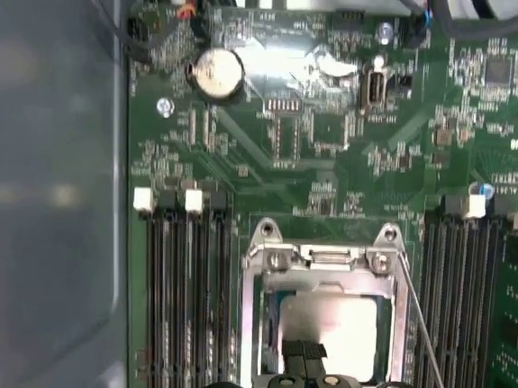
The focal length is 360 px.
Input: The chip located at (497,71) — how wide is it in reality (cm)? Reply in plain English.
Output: About 1.1cm.
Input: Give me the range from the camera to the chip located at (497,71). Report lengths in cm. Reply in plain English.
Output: It's about 15.9cm away.
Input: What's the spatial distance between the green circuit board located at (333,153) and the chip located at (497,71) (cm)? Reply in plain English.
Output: I get 8.3cm.
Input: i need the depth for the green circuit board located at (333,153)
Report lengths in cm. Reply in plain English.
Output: That's 16.1cm.
